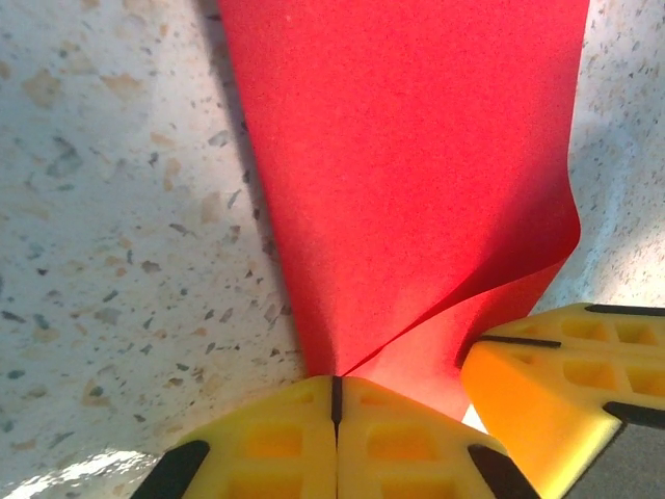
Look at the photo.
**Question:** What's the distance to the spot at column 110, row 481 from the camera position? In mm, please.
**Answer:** Approximately 75 millimeters

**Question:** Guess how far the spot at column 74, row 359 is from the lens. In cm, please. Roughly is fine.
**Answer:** Approximately 6 centimeters

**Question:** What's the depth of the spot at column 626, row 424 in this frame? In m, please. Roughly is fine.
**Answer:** Approximately 0.08 meters

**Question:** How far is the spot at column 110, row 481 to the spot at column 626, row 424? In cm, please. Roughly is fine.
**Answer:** Approximately 10 centimeters

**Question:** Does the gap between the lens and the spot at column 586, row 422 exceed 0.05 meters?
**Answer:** Yep

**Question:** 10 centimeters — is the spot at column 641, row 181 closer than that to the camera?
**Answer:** Nope

